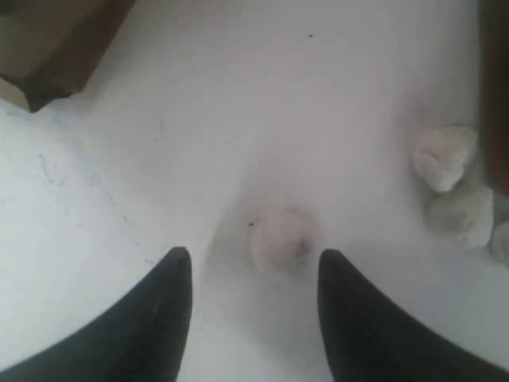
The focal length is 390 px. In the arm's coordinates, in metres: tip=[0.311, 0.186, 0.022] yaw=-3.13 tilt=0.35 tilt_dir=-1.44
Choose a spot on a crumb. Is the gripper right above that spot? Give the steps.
Crumb: pixel (280, 236)
Spot straight below the gripper: (252, 267)
Offset right in the picture ≈ 0.009 m
Offset up in the picture ≈ 0.011 m
Picture right, in the arm's axes = (cos(yaw), sin(yaw)) = (cos(-3.13), sin(-3.13)) = (-1.000, -0.012)
Picture up, in the arm's axes = (-sin(yaw), cos(yaw)) = (0.012, -1.000)
Move = offset right * picture right + offset up * picture up = 0.009 * (-1.000, -0.012) + 0.011 * (0.012, -1.000) = (-0.009, -0.011) m
New position = tip + move = (0.311, 0.186) + (-0.009, -0.011) = (0.302, 0.175) m
Distance to move = sqrt((-0.009)^2 + (-0.011)^2) = 0.014 m
Lined up (within 0.02 m)? 0.014 < 0.02, so yes
